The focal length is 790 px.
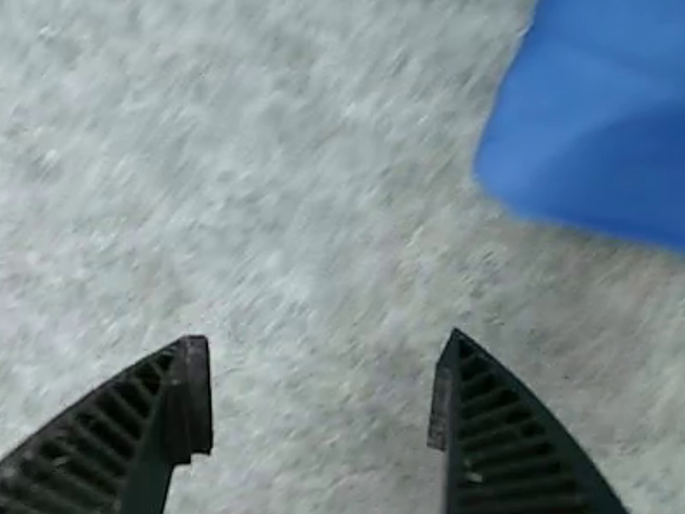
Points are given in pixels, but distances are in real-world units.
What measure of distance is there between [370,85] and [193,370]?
4.10 inches

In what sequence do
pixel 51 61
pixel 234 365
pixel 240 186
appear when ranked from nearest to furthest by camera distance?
pixel 51 61 → pixel 240 186 → pixel 234 365

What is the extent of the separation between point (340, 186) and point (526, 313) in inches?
2.66

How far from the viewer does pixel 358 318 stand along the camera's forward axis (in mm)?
231

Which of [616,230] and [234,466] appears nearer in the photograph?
[616,230]

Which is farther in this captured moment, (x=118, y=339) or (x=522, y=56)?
(x=118, y=339)

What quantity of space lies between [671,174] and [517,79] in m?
0.046

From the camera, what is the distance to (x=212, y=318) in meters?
0.225

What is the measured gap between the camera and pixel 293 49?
0.195 meters

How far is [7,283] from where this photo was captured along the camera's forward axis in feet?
0.698

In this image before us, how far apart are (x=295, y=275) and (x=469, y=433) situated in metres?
0.119

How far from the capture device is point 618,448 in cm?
26.1

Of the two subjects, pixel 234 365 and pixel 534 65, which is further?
pixel 234 365

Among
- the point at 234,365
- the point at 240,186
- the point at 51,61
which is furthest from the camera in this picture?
the point at 234,365

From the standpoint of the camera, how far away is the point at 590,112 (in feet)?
0.629

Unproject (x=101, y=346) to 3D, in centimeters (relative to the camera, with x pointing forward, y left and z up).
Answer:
(22.5, 7.0, -2.6)

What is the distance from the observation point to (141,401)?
11.5cm

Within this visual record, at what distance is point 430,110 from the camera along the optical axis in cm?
20.6

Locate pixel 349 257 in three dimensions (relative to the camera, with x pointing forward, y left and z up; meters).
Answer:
(0.222, -0.002, 0.000)

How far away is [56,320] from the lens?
21.9cm

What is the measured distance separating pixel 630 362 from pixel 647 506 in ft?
0.186

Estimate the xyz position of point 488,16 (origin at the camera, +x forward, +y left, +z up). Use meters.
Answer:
(0.197, -0.035, 0.059)

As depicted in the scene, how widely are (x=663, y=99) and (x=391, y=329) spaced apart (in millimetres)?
92
